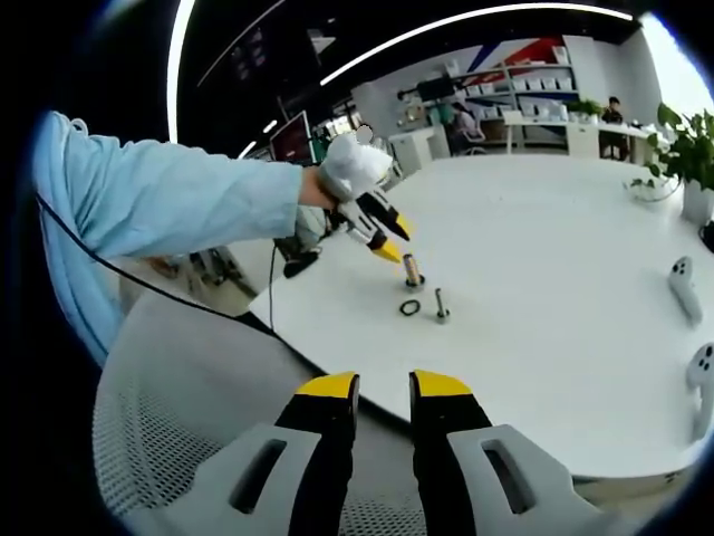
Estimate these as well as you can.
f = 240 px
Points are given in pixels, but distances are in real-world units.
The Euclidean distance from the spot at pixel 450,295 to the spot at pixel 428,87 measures 4.3m.
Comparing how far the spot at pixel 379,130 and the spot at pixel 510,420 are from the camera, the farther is the spot at pixel 379,130.
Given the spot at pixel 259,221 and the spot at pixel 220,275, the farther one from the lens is the spot at pixel 220,275.
